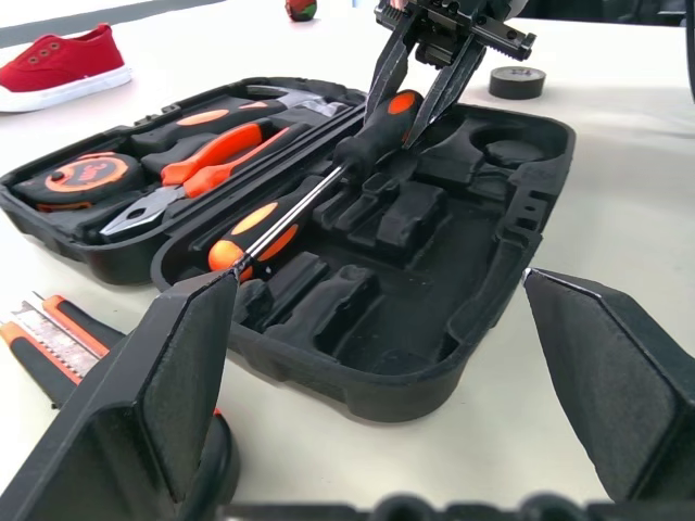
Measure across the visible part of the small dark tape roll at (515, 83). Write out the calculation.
Real size ≈ 5.0 cm
Opposite edges: (489, 83), (543, 83)
Apparent size = 543 − 489 = 54 px
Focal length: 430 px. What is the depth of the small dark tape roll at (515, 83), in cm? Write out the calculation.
Depth = focal length × real size ÷ apparent size = 430 × 5.0 ÷ 54 = 39.8 cm
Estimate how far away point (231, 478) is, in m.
0.133
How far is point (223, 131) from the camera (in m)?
0.312
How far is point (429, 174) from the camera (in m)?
0.256
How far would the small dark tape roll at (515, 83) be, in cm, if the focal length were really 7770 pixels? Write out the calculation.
Depth = focal length × real size ÷ apparent size = 7770 × 5.0 ÷ 54 = 719.4 cm
